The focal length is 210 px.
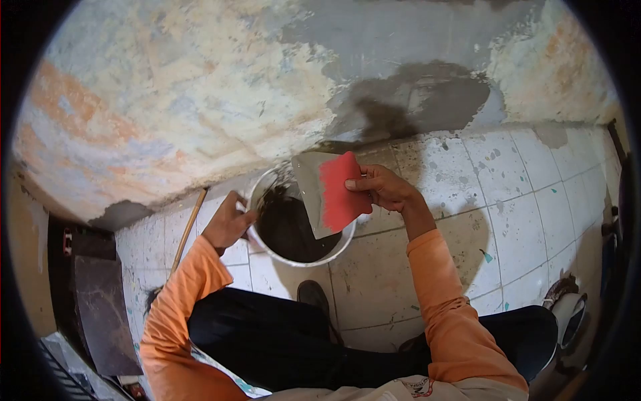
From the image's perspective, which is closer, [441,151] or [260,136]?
[260,136]

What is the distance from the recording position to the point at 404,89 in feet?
1.49

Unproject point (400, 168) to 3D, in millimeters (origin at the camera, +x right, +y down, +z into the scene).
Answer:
(271, -125, 675)

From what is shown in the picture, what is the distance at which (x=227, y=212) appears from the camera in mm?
348

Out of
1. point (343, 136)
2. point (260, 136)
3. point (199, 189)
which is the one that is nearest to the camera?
point (260, 136)

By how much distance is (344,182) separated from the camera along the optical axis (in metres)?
0.42

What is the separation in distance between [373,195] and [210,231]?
12.92 inches

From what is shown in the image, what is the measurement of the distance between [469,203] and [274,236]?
67.4 cm

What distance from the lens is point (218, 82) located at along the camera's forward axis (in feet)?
1.13

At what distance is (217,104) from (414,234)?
53.0 centimetres

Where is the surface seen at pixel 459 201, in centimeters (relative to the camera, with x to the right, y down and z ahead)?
(47.2, -1.3, 59.3)

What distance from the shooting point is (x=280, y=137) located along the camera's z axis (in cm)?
61.1

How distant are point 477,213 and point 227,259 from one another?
953mm

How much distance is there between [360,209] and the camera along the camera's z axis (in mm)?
418

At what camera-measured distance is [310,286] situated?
2.004 ft

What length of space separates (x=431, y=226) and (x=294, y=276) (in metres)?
0.46

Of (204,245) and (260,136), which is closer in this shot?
(204,245)

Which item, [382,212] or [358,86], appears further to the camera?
[382,212]

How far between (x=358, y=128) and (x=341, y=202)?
1.041 feet

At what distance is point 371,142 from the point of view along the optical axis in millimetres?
720

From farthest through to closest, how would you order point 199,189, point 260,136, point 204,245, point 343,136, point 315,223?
point 199,189
point 343,136
point 260,136
point 315,223
point 204,245

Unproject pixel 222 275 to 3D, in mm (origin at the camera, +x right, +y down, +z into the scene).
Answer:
(-168, 119, 306)

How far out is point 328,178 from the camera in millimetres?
415
